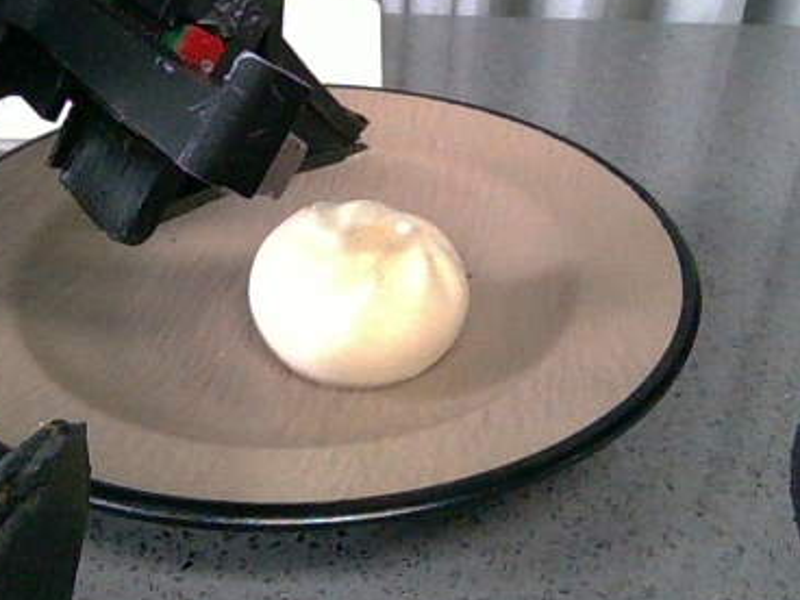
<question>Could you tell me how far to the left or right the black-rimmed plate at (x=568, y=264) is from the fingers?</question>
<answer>Right: 5.7 cm.</answer>
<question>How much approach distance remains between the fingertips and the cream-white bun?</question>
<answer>Around 10.1 cm.</answer>
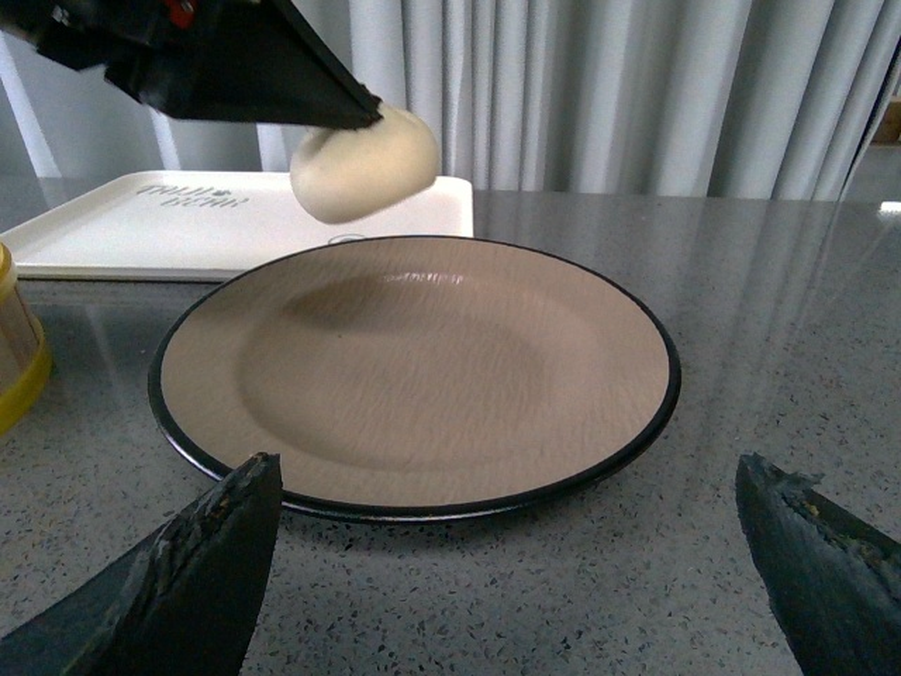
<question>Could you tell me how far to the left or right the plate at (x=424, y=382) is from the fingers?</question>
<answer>Left: 2.1 cm.</answer>
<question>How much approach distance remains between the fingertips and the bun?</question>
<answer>Around 15.8 cm.</answer>
